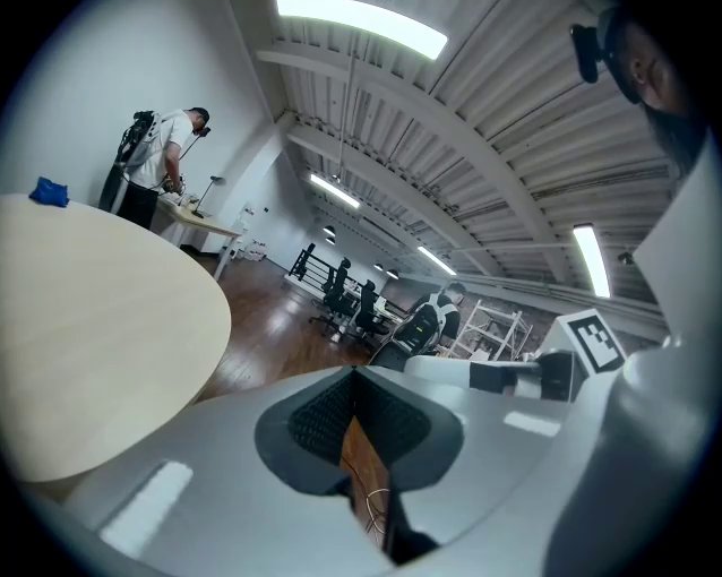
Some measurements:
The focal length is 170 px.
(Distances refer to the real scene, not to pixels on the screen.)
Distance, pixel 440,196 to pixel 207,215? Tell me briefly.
Going straight from pixel 440,196 to pixel 207,215 covers 3.29 metres.
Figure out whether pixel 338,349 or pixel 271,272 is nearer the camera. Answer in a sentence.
Of pixel 271,272 and pixel 338,349, the one in front from the camera's view is pixel 338,349.
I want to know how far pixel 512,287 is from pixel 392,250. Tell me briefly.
Going straight from pixel 512,287 to pixel 392,250 covers 3.03 metres.
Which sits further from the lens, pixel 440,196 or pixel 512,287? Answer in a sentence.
Between pixel 512,287 and pixel 440,196, the more distant from the lens is pixel 512,287.
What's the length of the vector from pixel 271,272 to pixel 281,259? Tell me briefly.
The straight-line distance between pixel 271,272 and pixel 281,259 is 0.58 metres.
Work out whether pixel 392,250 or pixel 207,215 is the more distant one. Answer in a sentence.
Between pixel 207,215 and pixel 392,250, the one that lies farther from the camera is pixel 392,250.
